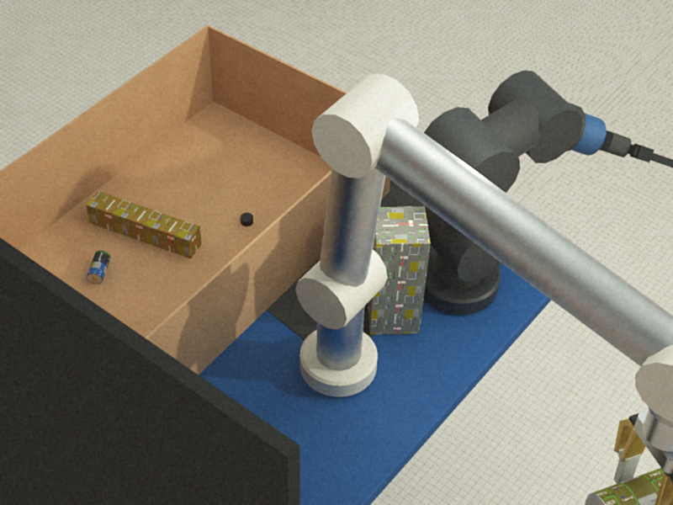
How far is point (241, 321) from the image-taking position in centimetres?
172.6

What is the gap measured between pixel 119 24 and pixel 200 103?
159.8 cm

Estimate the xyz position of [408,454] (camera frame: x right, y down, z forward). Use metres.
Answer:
(0.102, 0.284, 1.610)

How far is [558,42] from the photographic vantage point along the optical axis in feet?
11.674

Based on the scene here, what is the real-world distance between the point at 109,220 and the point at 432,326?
21.87 inches

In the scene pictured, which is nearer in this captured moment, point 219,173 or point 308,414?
point 308,414

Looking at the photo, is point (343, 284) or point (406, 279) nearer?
point (343, 284)

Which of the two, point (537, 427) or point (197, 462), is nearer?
point (197, 462)

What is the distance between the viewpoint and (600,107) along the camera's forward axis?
10.976 ft

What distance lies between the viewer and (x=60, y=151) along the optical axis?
1.823 m

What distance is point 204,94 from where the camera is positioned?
82.25 inches

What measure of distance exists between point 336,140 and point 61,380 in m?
0.520

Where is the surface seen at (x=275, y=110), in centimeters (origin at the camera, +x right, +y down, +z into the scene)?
(-10.8, -25.1, 202.4)

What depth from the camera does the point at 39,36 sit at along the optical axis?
3.513 m

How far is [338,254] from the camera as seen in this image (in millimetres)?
1475

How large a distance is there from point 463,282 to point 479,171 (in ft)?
0.852

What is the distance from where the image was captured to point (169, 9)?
3.627 metres
